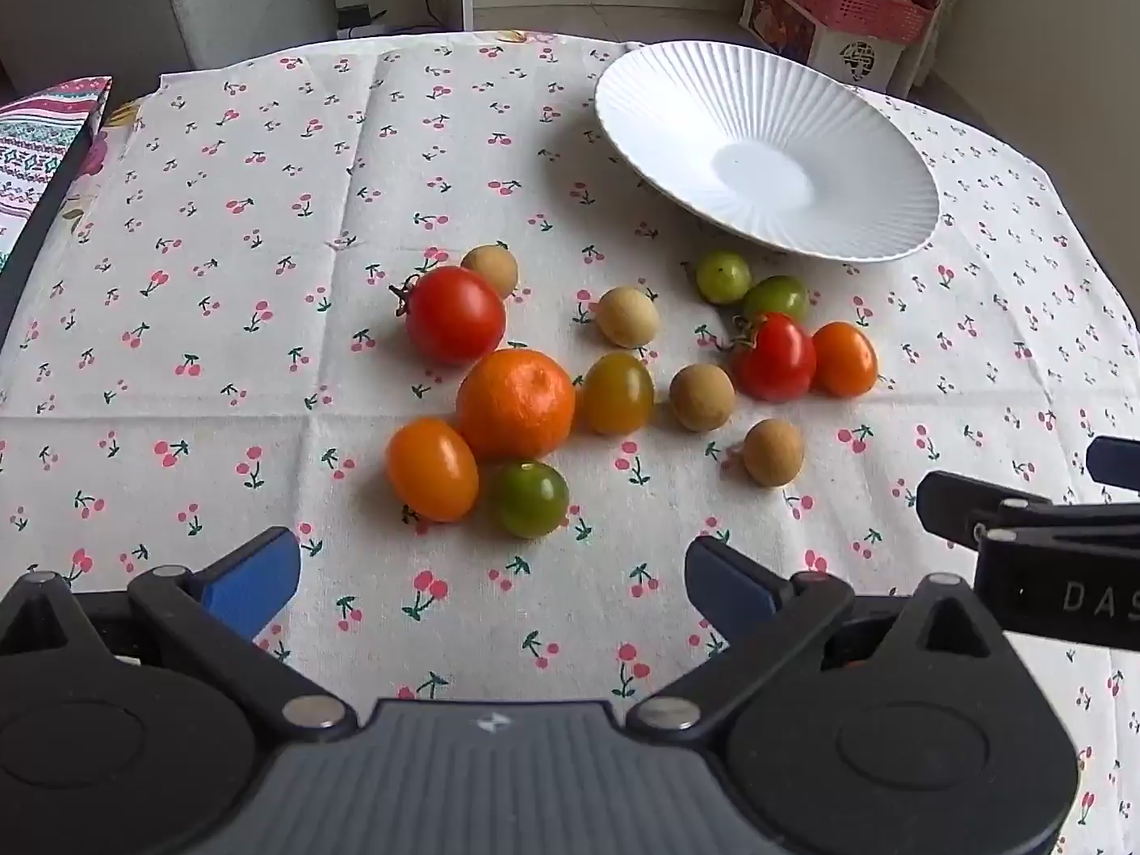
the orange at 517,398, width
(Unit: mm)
42 mm
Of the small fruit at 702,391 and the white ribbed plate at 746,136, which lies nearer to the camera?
the small fruit
